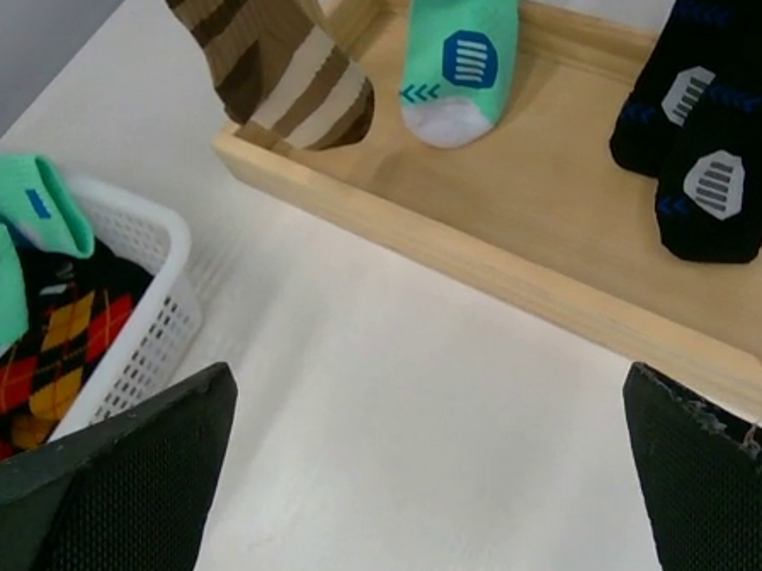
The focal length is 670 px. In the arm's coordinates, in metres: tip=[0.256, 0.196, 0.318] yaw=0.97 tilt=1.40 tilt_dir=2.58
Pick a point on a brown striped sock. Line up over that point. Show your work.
Brown striped sock: at (283, 77)
Going straight down, the gripper lands at: (522, 561)
Gap right in the picture ~ -0.110 m
Gap up in the picture ~ 0.237 m
Picture right, in the arm's axes = (cos(yaw), sin(yaw)) = (cos(0.97), sin(0.97)) = (0.565, 0.825)
Picture up, in the arm's axes = (-sin(yaw), cos(yaw)) = (-0.825, 0.565)
Move = gap right * picture right + gap up * picture up = -0.110 * (0.565, 0.825) + 0.237 * (-0.825, 0.565) = (-0.258, 0.043) m
Goal = tip + move = (0.256, 0.196) + (-0.258, 0.043) = (-0.002, 0.239) m
Length of the move = sqrt((-0.258)**2 + 0.043**2) = 0.262 m
Lined up before the move (within 0.02 m)? 0.262 >= 0.02, so no
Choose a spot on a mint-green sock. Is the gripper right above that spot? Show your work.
Mint-green sock: at (465, 12)
Going straight down, the gripper lands at: (522, 561)
Gap right in the picture ~ -0.015 m
Gap up in the picture ~ 0.383 m
Picture right, in the arm's axes = (cos(yaw), sin(yaw)) = (cos(0.97), sin(0.97)) = (0.565, 0.825)
Picture up, in the arm's axes = (-sin(yaw), cos(yaw)) = (-0.825, 0.565)
Move = gap right * picture right + gap up * picture up = -0.015 * (0.565, 0.825) + 0.383 * (-0.825, 0.565) = (-0.324, 0.204) m
Goal = tip + move = (0.256, 0.196) + (-0.324, 0.204) = (-0.068, 0.400) m
Length of the move = sqrt((-0.324)**2 + 0.204**2) = 0.383 m
Lined up (within 0.02 m)? 0.383 >= 0.02, so no
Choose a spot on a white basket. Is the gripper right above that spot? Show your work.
White basket: at (143, 230)
Going straight down, the gripper lands at: (522, 561)
Gap right in the picture ~ -0.252 m
Gap up in the picture ~ 0.214 m
Picture right, in the arm's axes = (cos(yaw), sin(yaw)) = (cos(0.97), sin(0.97)) = (0.565, 0.825)
Picture up, in the arm's axes = (-sin(yaw), cos(yaw)) = (-0.825, 0.565)
Move = gap right * picture right + gap up * picture up = -0.252 * (0.565, 0.825) + 0.214 * (-0.825, 0.565) = (-0.319, -0.087) m
Goal = tip + move = (0.256, 0.196) + (-0.319, -0.087) = (-0.063, 0.109) m
Length of the move = sqrt((-0.319)**2 + (-0.087)**2) = 0.331 m
Lined up (within 0.02 m)? 0.331 >= 0.02, so no
